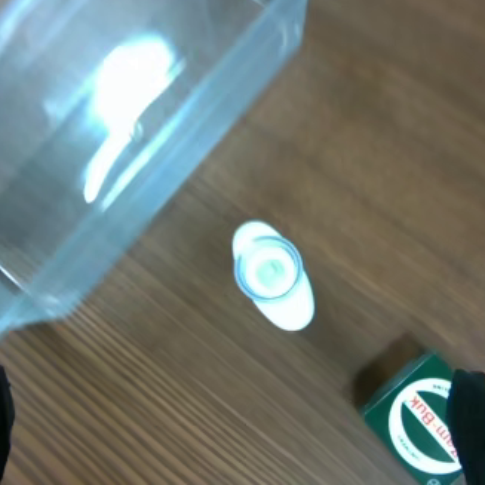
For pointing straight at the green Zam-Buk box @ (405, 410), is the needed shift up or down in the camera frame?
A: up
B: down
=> B: down
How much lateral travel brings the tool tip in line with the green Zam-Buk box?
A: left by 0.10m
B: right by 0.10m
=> B: right by 0.10m
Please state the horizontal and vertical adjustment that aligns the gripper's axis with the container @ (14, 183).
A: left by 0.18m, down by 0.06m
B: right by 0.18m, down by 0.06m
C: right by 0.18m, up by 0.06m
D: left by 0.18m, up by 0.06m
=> A: left by 0.18m, down by 0.06m
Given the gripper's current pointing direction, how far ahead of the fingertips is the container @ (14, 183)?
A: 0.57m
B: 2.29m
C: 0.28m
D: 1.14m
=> C: 0.28m
